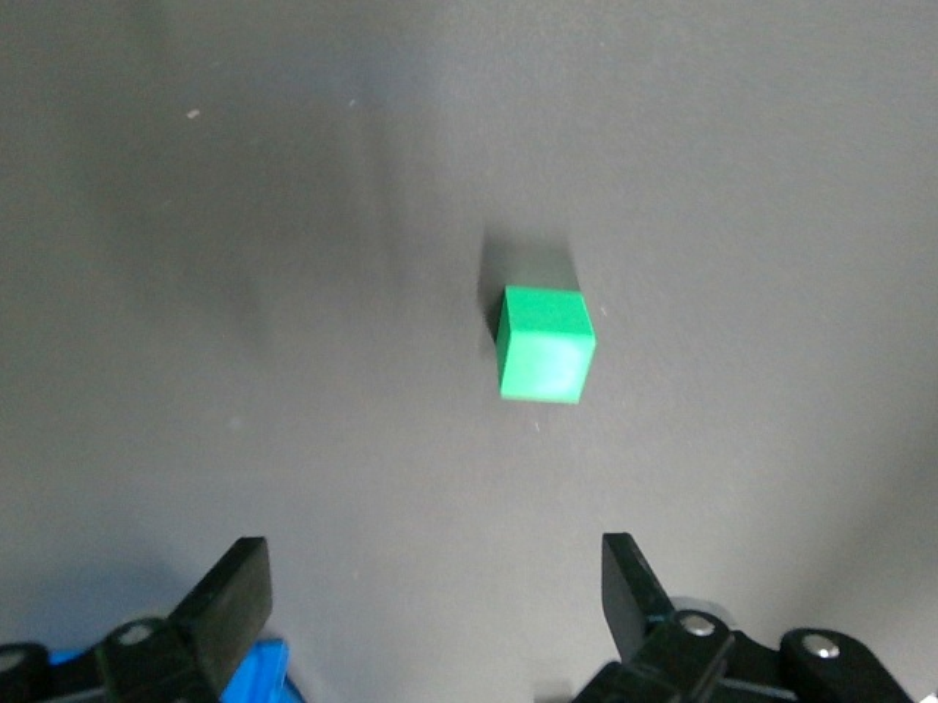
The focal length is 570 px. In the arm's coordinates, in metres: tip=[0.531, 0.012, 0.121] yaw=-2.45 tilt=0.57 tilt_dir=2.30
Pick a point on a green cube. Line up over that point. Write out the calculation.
Green cube: at (545, 343)
Going straight down, the gripper lands at: (442, 325)
Offset right in the image ≈ 0.043 m
Offset up in the image ≈ 0.013 m (as if seen from straight overhead; perspective puts the point's pixel below the landing spot)
Image right, in the arm's axes = (cos(yaw), sin(yaw)) = (cos(-2.45), sin(-2.45)) = (-0.770, -0.638)
Image up, in the arm's axes = (-sin(yaw), cos(yaw)) = (0.638, -0.770)
Move = offset right × image right + offset up × image up = 0.043 × (-0.770, -0.638) + 0.013 × (0.638, -0.770) = (-0.025, -0.037) m
New position = tip + move = (0.531, 0.012) + (-0.025, -0.037) = (0.506, -0.025) m
Length of the move = √((-0.025)² + (-0.037)²) = 0.045 m
Lined up before moving (within 0.02 m)? 0.045 ≥ 0.02, so no
